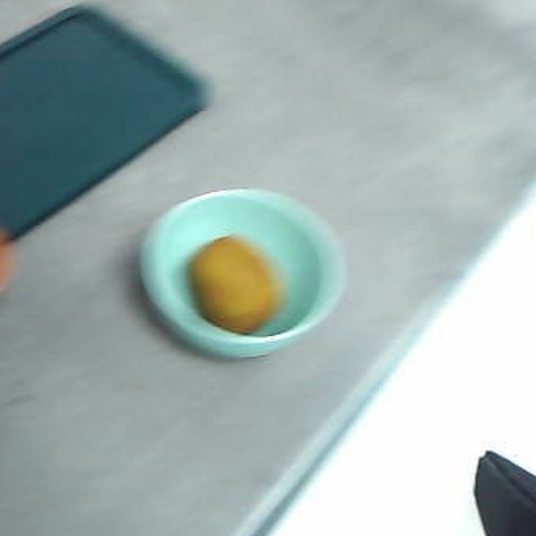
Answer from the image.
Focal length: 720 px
true distance the bowl at x=313, y=246 to the yellow-brown fruit at x=233, y=283 (cm): 7.2
depth at the yellow-brown fruit (cm): 45.6
the bowl depth from viewpoint (cm): 49.4
the wifruite_width (cm): 5.4
depth at the tray (cm): 57.2
